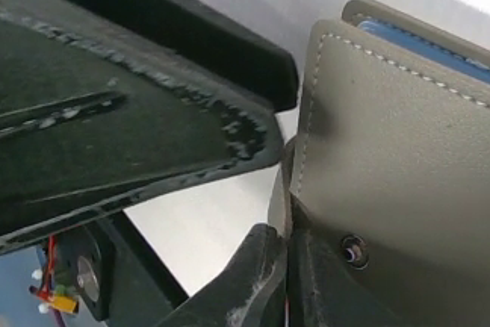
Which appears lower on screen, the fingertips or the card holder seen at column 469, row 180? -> the fingertips
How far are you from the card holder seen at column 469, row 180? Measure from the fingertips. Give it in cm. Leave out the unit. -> 4.9
